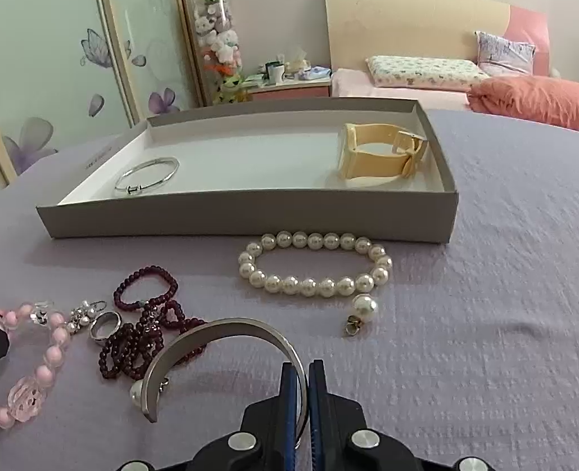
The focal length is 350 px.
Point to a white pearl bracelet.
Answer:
[314, 263]

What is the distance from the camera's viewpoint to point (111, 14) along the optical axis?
3.800 ft

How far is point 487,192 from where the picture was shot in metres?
0.239

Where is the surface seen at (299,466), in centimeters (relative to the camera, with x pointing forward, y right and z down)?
(10.6, 0.3, 8.3)

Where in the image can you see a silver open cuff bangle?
[218,333]

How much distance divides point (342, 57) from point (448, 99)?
796 mm

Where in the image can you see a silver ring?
[105,326]

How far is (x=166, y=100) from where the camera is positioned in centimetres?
176.1

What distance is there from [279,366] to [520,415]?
0.352ft

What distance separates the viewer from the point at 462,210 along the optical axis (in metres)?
0.222

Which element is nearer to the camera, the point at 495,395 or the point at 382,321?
the point at 495,395

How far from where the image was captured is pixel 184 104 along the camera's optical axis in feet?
6.534

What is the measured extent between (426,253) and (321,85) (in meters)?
1.841

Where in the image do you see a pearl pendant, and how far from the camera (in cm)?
(362, 310), 15.2 cm

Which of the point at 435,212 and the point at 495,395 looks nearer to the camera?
the point at 495,395

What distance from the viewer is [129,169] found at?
0.357 m

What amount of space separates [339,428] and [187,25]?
7.819 ft

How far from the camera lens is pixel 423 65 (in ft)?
5.429

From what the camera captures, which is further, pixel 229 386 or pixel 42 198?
pixel 42 198

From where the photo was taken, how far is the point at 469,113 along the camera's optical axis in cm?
40.2

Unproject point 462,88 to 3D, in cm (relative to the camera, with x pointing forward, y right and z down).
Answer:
(153.5, 88.0, -80.0)

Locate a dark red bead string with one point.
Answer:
(150, 324)
